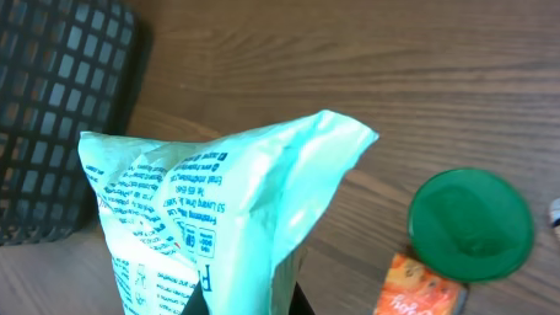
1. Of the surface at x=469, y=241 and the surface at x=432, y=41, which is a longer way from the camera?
the surface at x=432, y=41
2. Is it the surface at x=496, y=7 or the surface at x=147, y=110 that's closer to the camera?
the surface at x=496, y=7
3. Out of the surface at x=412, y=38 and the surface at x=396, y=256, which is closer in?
the surface at x=396, y=256
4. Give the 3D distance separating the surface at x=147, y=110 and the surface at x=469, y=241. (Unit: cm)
approximately 45.0 centimeters
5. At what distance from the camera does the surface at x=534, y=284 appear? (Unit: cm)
approximately 28.3 centimeters
